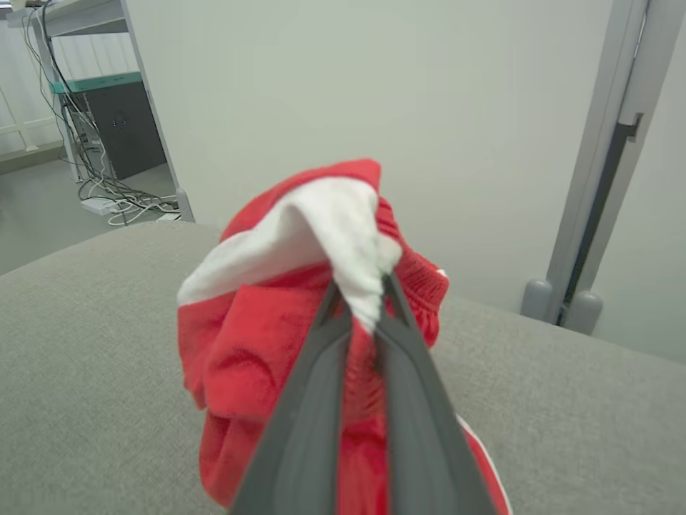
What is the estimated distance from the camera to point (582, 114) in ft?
1.35

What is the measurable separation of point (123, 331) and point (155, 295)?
0.05 metres

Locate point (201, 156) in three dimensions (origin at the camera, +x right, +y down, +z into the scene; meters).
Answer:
(-0.362, -0.260, 0.911)

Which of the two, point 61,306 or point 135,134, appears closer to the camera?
point 61,306

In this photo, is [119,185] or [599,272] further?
[119,185]

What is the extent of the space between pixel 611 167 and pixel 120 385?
0.58 meters

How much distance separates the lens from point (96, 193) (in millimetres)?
1794

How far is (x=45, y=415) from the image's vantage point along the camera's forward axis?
242 millimetres

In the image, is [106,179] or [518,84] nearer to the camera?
[518,84]

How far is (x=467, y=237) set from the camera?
22.82 inches

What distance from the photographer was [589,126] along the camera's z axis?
412 millimetres

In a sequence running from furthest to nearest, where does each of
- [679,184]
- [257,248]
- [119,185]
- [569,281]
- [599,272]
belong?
[119,185], [569,281], [599,272], [679,184], [257,248]

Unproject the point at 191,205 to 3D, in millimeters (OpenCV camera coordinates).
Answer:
(-447, -154, 1056)

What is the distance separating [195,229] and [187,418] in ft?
1.15

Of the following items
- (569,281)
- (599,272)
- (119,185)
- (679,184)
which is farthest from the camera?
(119,185)

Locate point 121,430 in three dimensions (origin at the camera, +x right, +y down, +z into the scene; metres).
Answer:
(-0.139, 0.109, 0.226)

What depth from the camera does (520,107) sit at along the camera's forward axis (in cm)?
44.8

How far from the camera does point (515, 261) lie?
54.9 centimetres

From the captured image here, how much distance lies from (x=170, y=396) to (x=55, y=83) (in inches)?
75.85

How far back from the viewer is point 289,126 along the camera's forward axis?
0.69 metres

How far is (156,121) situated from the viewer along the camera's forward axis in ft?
3.11

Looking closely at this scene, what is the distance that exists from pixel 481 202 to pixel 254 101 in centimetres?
49.7

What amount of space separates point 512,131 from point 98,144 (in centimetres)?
203.0
